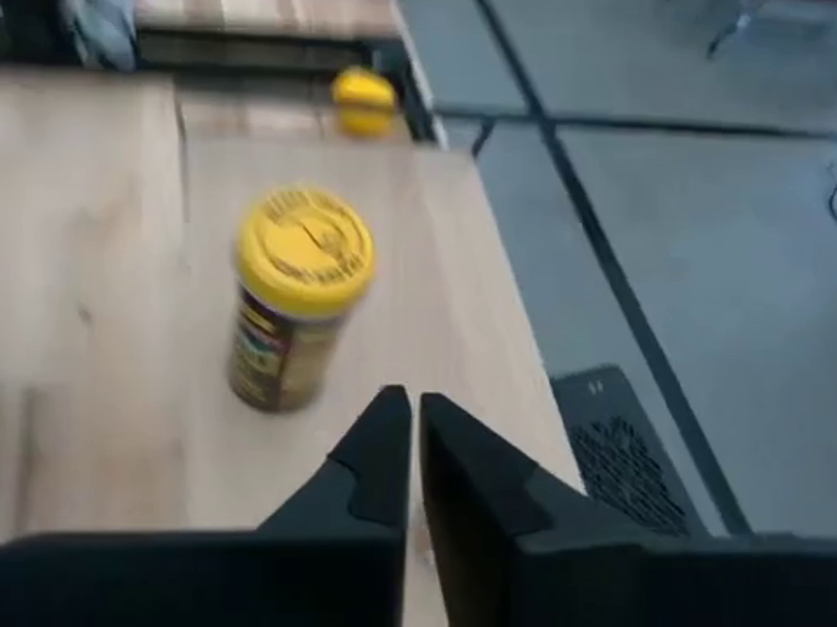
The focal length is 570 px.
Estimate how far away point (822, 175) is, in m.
2.197
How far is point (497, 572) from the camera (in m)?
0.062
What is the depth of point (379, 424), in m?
0.088
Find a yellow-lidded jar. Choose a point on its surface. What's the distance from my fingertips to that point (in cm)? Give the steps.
Where the fingertips would meet: at (416, 414), depth ≈ 10.9 cm
Yellow-lidded jar: at (302, 246), depth ≈ 19.0 cm
Ahead = object depth - fingertip depth = 19.0 - 10.9 = 8.1 cm
Right of the fingertips ≈ -3.0 cm
Down from the fingertips ≈ -4.3 cm
Straight-line distance = sqrt(ahead^2 + right^2 + down^2) = sqrt(8.1^2 + (-3.0)^2 + (-4.3)^2) = 9.6 cm
